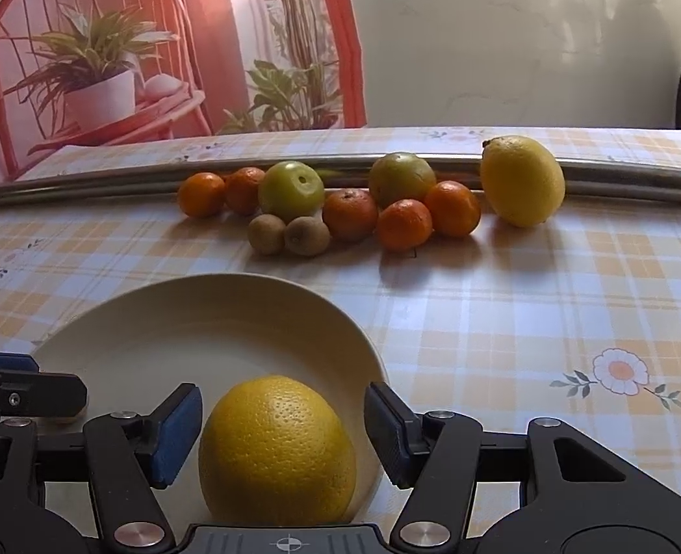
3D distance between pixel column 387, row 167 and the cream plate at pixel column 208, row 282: 14.4 centimeters
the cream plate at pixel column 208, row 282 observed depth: 26.4 centimeters
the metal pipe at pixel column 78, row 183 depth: 44.3 centimeters
